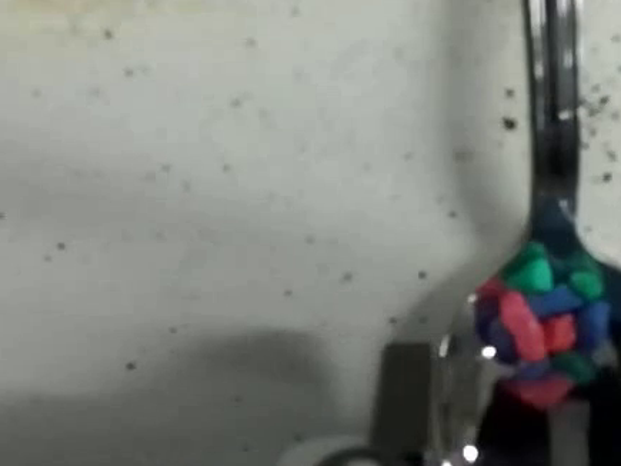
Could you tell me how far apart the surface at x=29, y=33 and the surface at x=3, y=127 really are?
About 1.5 cm.

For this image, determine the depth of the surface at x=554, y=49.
The surface at x=554, y=49 sits about 15.3 cm away.

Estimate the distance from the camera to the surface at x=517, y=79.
I'd say 15.6 cm.

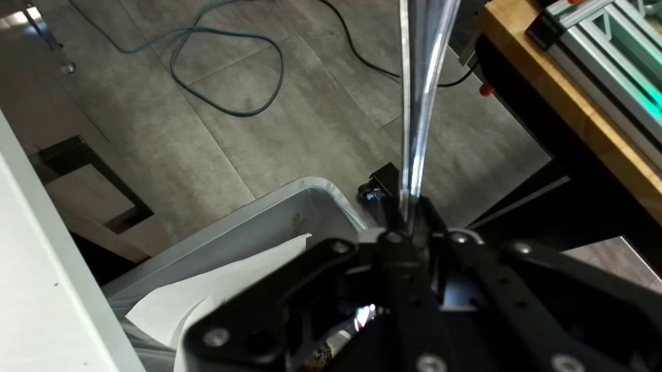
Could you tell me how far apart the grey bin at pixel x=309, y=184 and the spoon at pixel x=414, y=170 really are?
About 42.9 cm.

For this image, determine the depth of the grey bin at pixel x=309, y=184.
The grey bin at pixel x=309, y=184 sits about 58.1 cm away.

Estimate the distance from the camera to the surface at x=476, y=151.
I'd say 134.5 cm.

